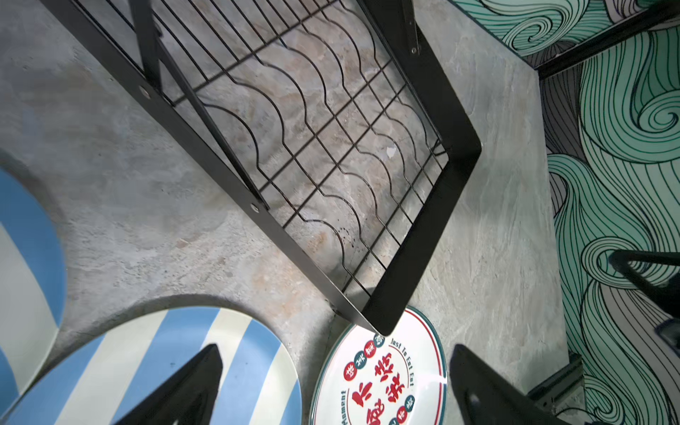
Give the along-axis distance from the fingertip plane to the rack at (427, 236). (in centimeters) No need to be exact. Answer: Close to 17 centimeters.
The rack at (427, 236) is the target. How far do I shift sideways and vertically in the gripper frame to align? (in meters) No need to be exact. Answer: It's 0.10 meters to the right and 0.05 meters down in the gripper's frame.
